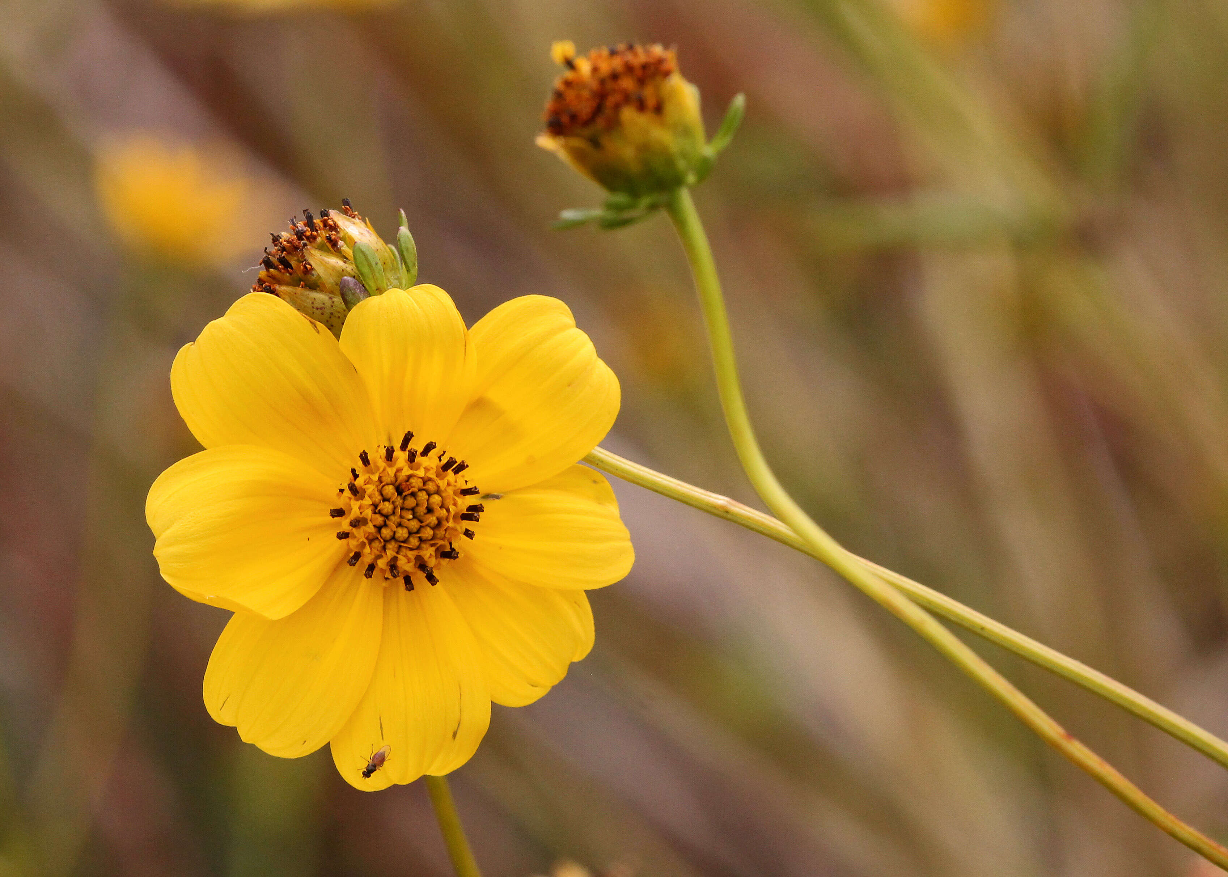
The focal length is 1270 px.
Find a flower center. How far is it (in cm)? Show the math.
Pixel: (405, 511)
Edges: (356, 565), (454, 457)
Size in pixels = √((454 - 356)² + (565 - 457)²) = 146 px
True size ≈ 1.3 cm
Distance = focal length × true size / size in pixels = 1270 × 1.3 / 146 = 11.3 cm
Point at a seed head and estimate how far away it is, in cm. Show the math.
Pixel: (626, 119)
Edges: (551, 54), (706, 174)
Size in pixels = √((706 - 551)² + (174 - 54)²) = 196 px
True size ≈ 1.5 cm
Distance = focal length × true size / size in pixels = 1270 × 1.5 / 196 = 9.7 cm
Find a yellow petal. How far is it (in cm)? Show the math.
Pixel: (418, 694)
Edges: (386, 787), (445, 588)
Size in pixels = √((445 - 386)² + (787 - 588)²) = 208 px
True size ≈ 1.7 cm
Distance = focal length × true size / size in pixels = 1270 × 1.7 / 208 = 10.4 cm
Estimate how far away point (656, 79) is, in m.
0.100
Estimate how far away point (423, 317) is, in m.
0.100
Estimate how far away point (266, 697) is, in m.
0.100
